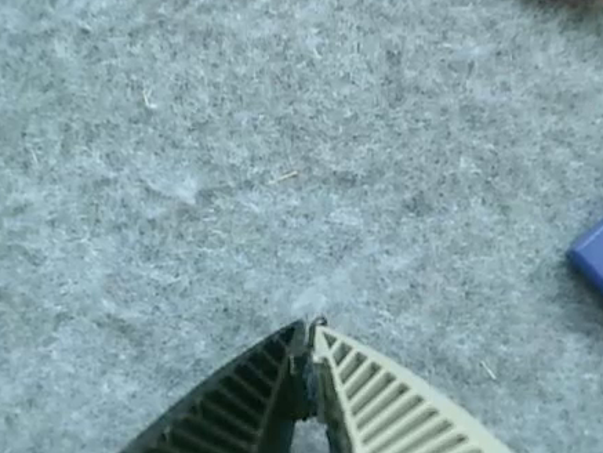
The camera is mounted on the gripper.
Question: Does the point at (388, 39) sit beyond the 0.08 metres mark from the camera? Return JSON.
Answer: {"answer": true}

